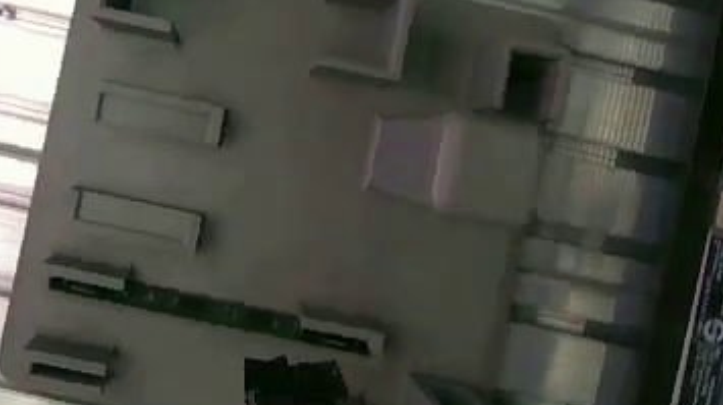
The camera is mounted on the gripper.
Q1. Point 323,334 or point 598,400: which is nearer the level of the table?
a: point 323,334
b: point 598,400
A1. b

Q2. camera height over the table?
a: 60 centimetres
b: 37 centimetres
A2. b

